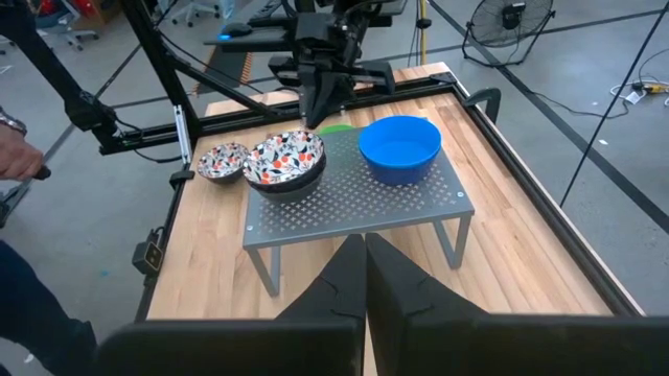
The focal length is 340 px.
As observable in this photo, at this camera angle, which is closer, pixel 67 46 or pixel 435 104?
pixel 435 104

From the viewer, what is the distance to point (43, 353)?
109.8 cm

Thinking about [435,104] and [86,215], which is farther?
[86,215]

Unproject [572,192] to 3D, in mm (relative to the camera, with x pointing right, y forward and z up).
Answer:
(1217, 1700, -13)

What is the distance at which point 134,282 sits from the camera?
161.8cm

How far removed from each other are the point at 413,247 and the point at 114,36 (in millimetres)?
5059

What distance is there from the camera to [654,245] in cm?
144.5

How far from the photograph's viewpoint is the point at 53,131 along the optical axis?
9.158ft

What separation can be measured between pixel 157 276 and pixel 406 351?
0.671 metres

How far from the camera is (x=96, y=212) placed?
2019mm

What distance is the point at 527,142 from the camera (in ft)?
6.490

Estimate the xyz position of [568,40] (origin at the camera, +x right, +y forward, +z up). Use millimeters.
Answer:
(1960, 2779, 1243)

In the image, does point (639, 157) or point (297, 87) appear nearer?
point (297, 87)

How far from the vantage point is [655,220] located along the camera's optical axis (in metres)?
1.529

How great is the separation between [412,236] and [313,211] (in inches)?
8.87

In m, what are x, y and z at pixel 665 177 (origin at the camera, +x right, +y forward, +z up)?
(1.681, 1.693, 0.066)

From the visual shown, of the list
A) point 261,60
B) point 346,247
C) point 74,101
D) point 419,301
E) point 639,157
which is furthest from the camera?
point 261,60

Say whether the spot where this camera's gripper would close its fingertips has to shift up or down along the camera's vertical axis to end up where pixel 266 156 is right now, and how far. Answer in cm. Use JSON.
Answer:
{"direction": "up", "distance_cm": 6.8}

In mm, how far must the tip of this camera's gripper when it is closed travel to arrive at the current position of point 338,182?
419

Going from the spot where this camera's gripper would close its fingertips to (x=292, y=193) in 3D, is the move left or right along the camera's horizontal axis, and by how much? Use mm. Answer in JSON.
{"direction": "left", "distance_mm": 64}

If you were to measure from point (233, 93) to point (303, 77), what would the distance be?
46.6cm

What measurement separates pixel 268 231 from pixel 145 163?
7.206 feet

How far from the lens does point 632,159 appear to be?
1.805 m

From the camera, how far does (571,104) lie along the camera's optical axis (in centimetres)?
217.9

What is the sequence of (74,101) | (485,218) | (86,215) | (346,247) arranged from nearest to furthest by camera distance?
(346,247) < (485,218) < (74,101) < (86,215)

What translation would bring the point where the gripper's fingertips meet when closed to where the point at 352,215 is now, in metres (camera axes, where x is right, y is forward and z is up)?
(0.019, 0.367, -0.017)

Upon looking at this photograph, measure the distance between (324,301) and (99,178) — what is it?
8.845 feet
